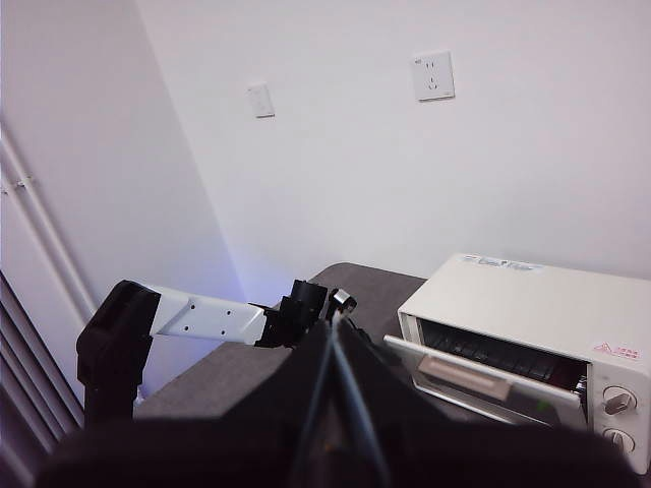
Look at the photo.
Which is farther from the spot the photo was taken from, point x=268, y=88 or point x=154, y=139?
point x=154, y=139
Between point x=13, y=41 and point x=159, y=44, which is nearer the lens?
point x=13, y=41
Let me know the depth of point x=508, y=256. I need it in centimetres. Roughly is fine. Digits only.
99
